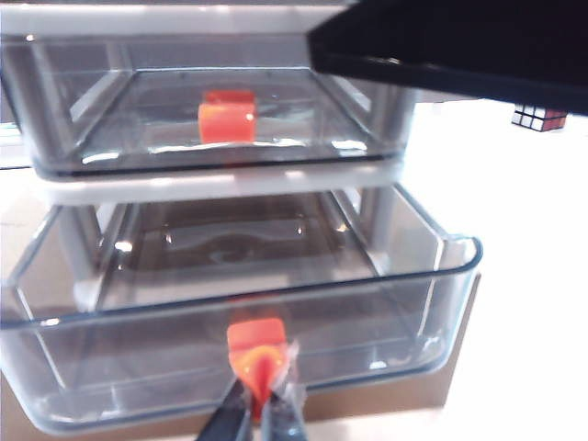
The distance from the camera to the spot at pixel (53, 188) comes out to 134 mm.
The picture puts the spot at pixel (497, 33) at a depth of 91 mm.
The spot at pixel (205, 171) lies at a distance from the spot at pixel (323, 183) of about 41 mm.
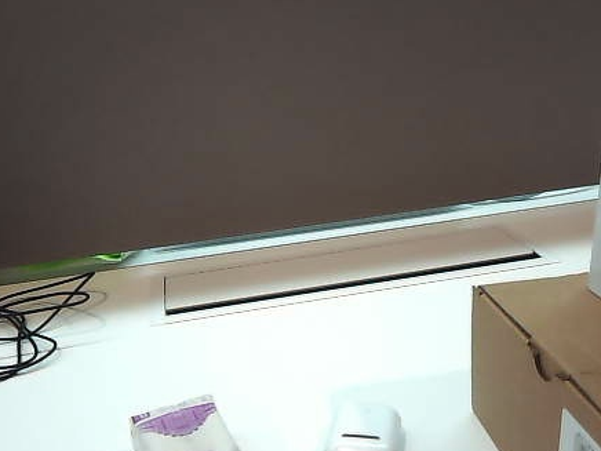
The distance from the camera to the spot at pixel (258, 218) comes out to 679 mm.
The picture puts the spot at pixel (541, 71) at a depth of 673 mm.
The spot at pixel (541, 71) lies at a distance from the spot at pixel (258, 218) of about 333 mm.
